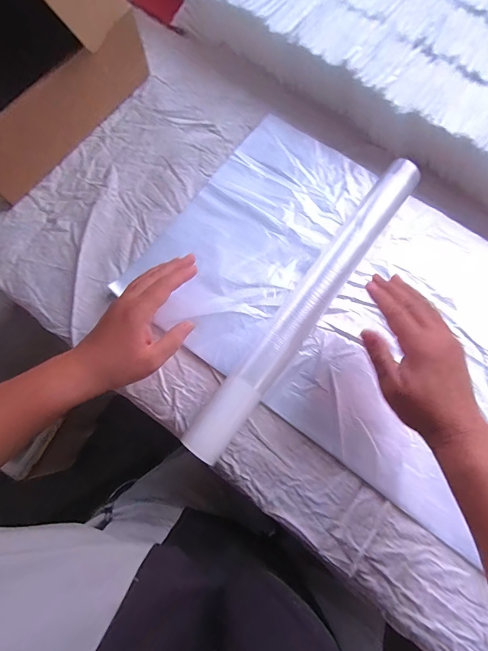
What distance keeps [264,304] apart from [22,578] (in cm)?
29.5

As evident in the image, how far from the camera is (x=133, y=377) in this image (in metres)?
0.307

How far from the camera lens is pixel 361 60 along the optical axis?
16.35 inches

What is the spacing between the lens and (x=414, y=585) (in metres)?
0.325

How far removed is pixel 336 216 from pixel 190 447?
305 millimetres

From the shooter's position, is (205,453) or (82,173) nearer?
(205,453)

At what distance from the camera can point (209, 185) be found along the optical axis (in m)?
0.435

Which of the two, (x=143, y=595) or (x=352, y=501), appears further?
(x=352, y=501)

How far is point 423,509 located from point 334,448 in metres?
0.098

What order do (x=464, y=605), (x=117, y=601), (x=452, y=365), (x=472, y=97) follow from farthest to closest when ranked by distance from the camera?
1. (x=472, y=97)
2. (x=464, y=605)
3. (x=452, y=365)
4. (x=117, y=601)

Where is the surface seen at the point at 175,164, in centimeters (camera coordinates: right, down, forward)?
(-8.6, -20.1, 44.6)

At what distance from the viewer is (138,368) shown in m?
0.306

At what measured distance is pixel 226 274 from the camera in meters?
0.405

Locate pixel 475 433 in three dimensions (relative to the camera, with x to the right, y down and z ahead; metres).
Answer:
(0.170, 0.079, 0.262)

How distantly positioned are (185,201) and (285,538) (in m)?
0.442

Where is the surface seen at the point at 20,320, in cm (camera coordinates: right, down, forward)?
(-34.5, -0.8, 55.2)

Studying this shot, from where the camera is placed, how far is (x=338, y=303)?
397 mm

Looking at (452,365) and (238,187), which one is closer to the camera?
(452,365)

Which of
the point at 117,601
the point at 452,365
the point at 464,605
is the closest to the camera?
the point at 117,601

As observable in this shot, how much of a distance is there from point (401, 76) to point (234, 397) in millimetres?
410

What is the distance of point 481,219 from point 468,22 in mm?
240

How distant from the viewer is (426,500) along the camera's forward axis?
0.345 meters

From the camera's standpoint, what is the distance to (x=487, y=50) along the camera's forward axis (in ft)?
1.397
